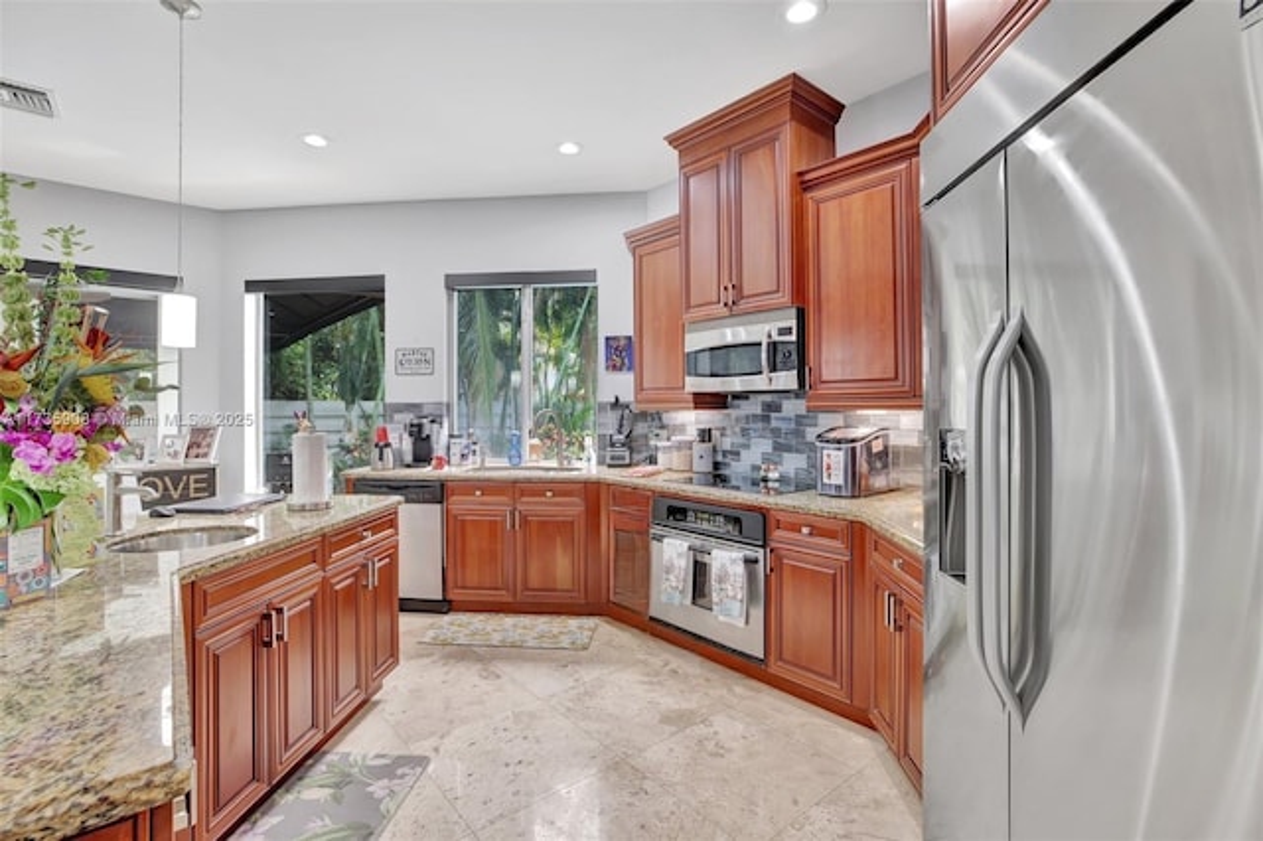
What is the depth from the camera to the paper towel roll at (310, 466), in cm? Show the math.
Edges: (310, 431), (309, 510)
True span across the line of sight: about 30.8 cm
Span in pixels = sqrt((310 - 309)^2 + (510 - 431)^2) = 79 px
Focal length: about 610 px
Depth = focal length * true span / span in pixels = 610 * 30.8 / 79 = 237.8 cm
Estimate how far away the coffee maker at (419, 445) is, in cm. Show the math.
Edges: (421, 417), (421, 466)
True span across the line of sight: about 36.1 cm
Span in pixels = 466 - 417 = 49 px
Depth = focal length * true span / span in pixels = 610 * 36.1 / 49 = 449.4 cm
